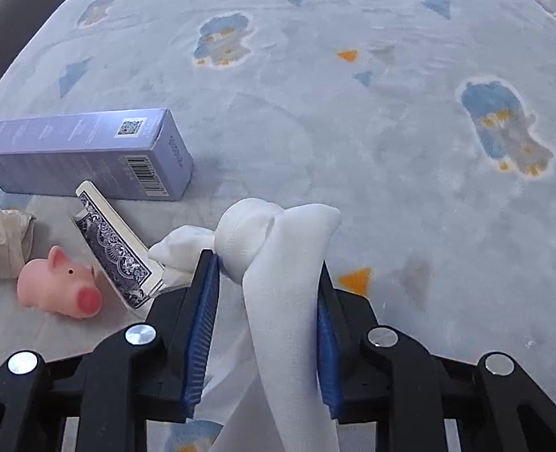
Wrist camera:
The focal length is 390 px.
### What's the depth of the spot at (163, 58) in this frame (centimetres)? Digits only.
29.6

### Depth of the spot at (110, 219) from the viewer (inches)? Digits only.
7.6

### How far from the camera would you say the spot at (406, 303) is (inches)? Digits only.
6.6

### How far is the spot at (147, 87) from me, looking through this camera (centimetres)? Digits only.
27.7

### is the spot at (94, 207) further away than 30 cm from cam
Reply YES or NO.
NO.

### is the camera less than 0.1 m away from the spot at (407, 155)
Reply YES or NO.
NO.

